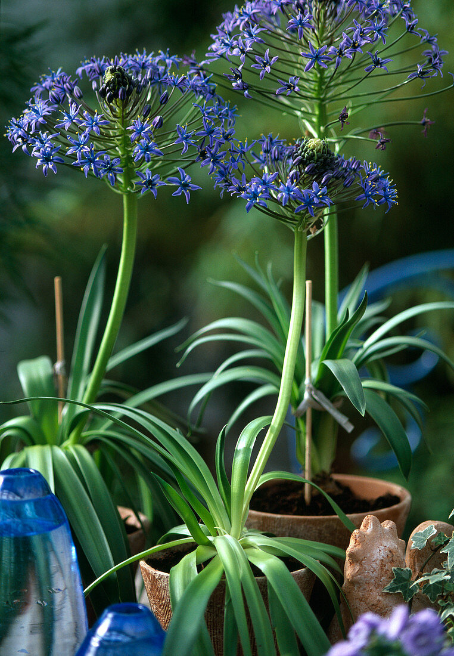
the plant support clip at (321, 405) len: 0.045 meters.
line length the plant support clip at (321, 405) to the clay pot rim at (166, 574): 0.193 meters.
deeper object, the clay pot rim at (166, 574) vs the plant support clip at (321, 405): The plant support clip.
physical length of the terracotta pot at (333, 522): 0.121 meters.
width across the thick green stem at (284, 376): 0.007 meters.
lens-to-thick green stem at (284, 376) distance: 0.646 meters.
